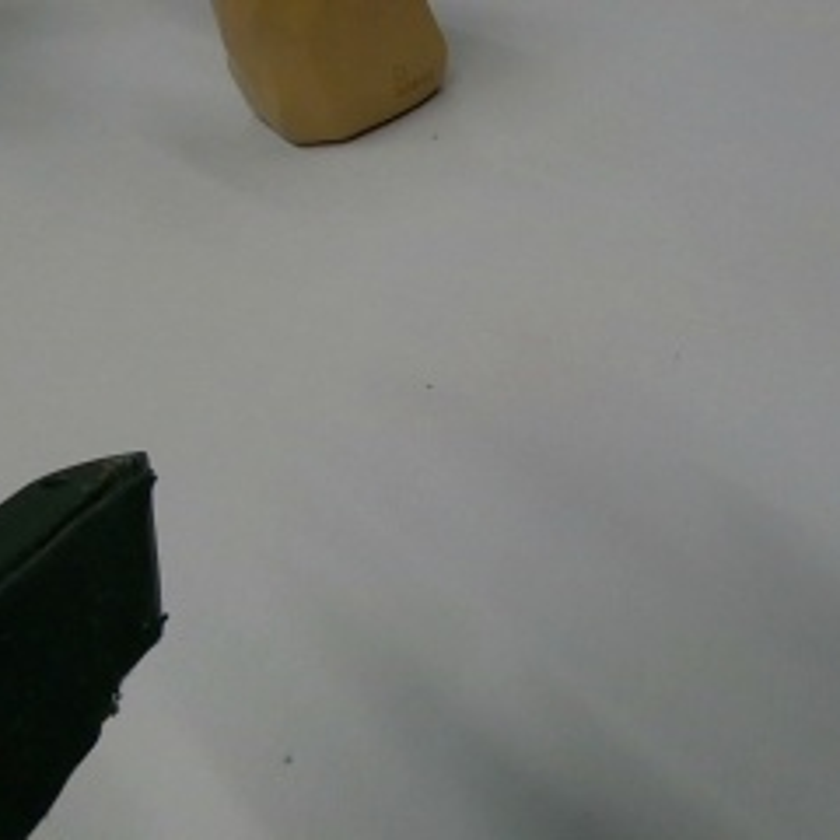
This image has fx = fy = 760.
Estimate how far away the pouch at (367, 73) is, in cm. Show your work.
True span ≈ 8.2 cm
Endpoints: (232, 73), (446, 73)
Span in pixels = 446 - 232 = 214 px
Distance from the camera = focal length · true span / span in pixels = 760 · 8.2 / 214 = 29.1 cm
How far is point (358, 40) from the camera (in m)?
0.268
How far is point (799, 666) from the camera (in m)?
0.143
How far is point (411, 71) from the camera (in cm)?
28.8
